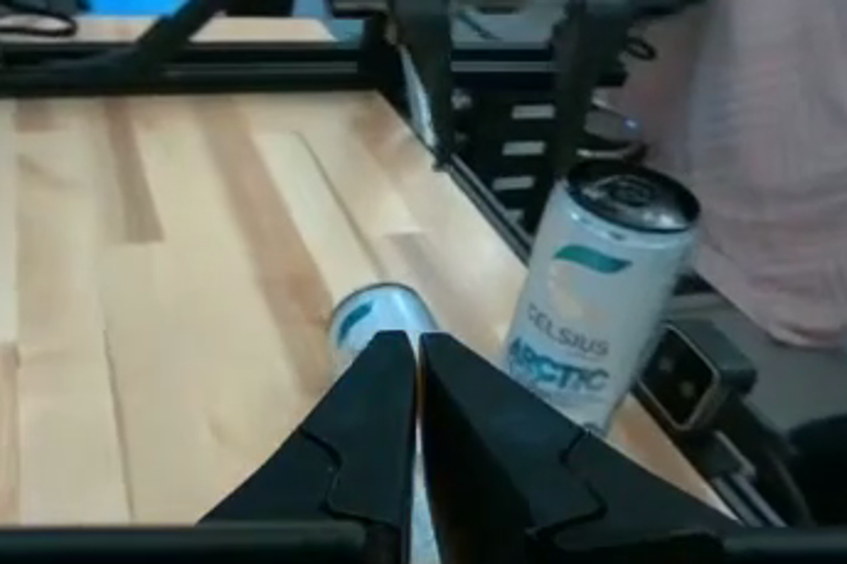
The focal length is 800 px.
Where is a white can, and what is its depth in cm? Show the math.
Pixel: (614, 237)
Edges: (530, 262), (660, 316)
Size in pixels = √((660 − 530)² + (316 − 262)²) = 141 px
Physical size ≈ 5.4 cm
Distance = focal length × physical size / size in pixels = 800 × 5.4 / 141 = 30.6 cm
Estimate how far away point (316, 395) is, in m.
0.42
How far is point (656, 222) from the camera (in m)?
0.30
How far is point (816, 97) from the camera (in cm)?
170.2
